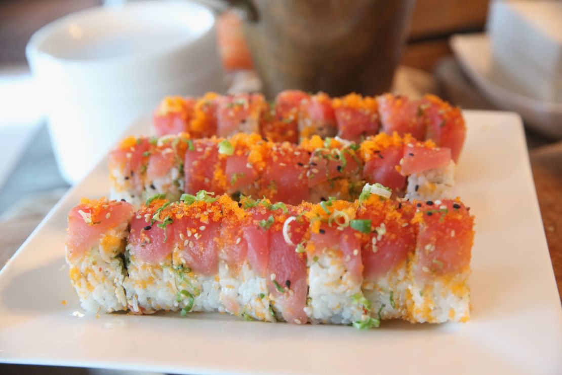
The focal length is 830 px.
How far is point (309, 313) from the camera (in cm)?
37.1
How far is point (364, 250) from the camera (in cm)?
36.4
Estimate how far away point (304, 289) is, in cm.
36.7
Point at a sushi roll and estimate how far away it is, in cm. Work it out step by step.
Position in the image: (275, 258)
Endpoints: (67, 252), (469, 263)
Span in the image = sqrt((469 - 67)^2 + (263 - 252)^2) = 402 px
Real span ≈ 18.0 cm
Distance = focal length * real span / span in the image = 830 * 18.0 / 402 = 37.2 cm
